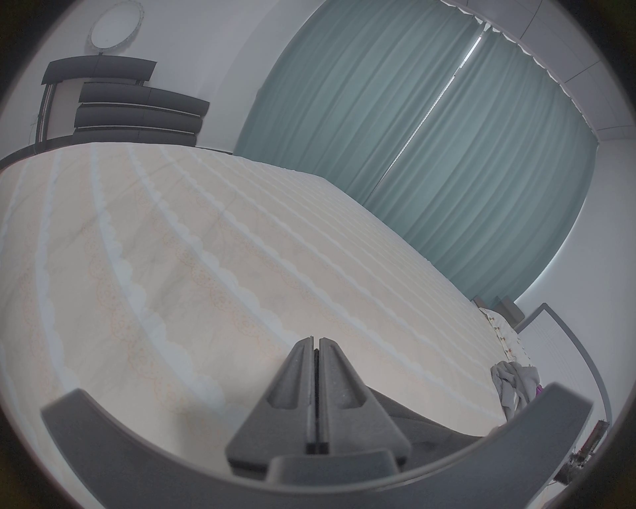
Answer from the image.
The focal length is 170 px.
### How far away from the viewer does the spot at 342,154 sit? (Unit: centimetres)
~130.6 cm

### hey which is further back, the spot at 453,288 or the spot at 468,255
the spot at 468,255

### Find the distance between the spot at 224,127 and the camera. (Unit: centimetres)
~143.3 cm

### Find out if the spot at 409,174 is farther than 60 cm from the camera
yes

